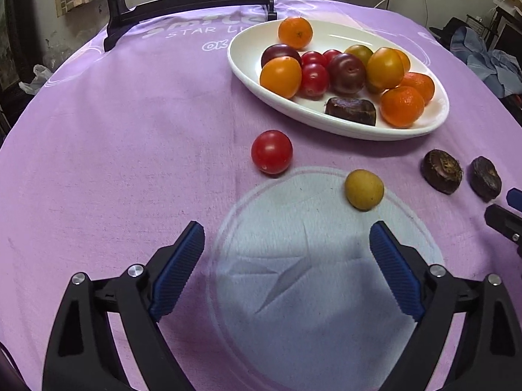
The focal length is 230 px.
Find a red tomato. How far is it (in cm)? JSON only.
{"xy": [272, 150], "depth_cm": 14.6}
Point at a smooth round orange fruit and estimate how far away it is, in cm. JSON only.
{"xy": [280, 77], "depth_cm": 17.3}
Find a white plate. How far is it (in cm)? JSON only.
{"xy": [247, 46], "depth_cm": 24.1}
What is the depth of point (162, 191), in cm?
14.3
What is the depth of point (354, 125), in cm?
14.7
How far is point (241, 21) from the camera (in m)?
0.348
